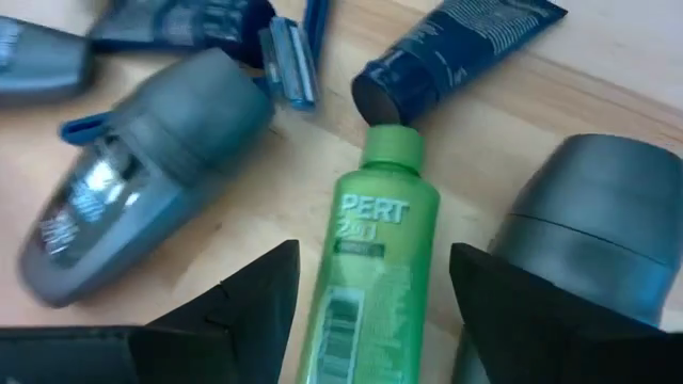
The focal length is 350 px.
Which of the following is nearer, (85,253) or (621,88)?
(85,253)

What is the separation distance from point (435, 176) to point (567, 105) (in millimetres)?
67

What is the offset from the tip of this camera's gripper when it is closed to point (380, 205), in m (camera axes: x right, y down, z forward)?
(0.002, -0.016, 0.004)

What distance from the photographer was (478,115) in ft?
0.493

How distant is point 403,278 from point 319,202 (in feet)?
0.169

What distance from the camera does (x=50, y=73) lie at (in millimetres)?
149

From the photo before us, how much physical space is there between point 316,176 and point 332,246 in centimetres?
4.2

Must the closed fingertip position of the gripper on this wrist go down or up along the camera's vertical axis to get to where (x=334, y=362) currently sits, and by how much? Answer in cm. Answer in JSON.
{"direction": "down", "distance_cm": 3.0}

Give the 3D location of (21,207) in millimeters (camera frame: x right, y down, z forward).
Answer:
(-142, 5, 151)

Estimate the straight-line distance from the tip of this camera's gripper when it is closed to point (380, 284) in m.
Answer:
0.009

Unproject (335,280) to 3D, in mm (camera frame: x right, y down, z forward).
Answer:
(-3, 27, 110)

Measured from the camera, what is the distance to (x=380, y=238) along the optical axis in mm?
112

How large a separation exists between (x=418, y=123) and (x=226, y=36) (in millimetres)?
88

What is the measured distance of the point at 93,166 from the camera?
112 mm

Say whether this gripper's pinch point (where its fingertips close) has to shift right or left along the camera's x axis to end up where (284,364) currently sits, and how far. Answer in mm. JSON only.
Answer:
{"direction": "left", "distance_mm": 32}

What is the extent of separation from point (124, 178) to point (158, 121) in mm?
21

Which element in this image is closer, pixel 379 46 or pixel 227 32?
pixel 227 32

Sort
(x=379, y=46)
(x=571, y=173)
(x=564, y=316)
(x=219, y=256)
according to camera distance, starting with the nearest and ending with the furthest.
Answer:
(x=564, y=316) < (x=571, y=173) < (x=219, y=256) < (x=379, y=46)

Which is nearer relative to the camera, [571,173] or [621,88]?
[571,173]

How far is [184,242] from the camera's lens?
0.141 metres

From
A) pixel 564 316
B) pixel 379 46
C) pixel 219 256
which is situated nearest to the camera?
pixel 564 316

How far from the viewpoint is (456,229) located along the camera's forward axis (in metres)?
0.135

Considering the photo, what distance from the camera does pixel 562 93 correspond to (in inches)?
5.94

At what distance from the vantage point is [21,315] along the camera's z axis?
137mm

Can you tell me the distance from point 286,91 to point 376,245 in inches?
2.84

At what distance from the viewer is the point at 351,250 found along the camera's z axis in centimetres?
11.1

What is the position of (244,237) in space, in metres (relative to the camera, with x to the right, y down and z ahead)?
(-0.040, 0.017, 0.140)
